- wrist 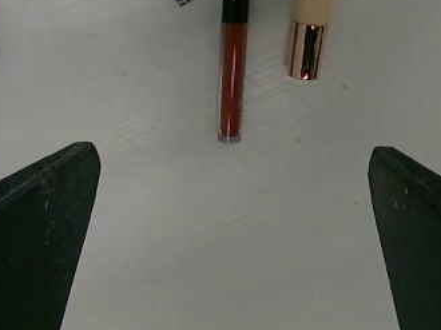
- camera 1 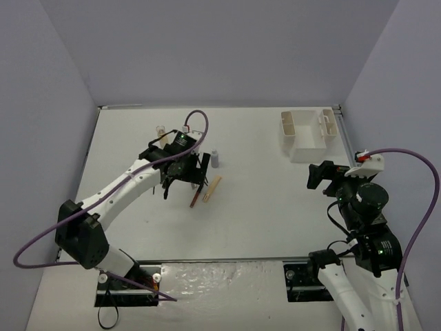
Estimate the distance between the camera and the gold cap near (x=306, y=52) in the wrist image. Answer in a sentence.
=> The gold cap near (x=306, y=52) in the wrist image appears at a camera distance of 10.5 inches.
